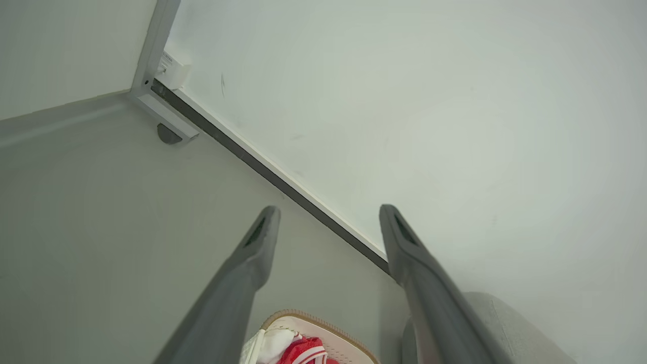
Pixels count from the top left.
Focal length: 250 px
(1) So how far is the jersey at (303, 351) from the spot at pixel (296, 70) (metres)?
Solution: 0.667
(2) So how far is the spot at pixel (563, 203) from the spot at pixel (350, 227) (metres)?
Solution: 0.643
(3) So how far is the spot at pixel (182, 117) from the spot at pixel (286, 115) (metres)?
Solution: 0.337
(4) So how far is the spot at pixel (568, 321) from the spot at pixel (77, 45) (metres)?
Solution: 1.680
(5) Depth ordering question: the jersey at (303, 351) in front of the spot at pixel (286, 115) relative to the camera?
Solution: yep
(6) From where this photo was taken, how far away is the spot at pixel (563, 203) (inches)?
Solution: 27.4
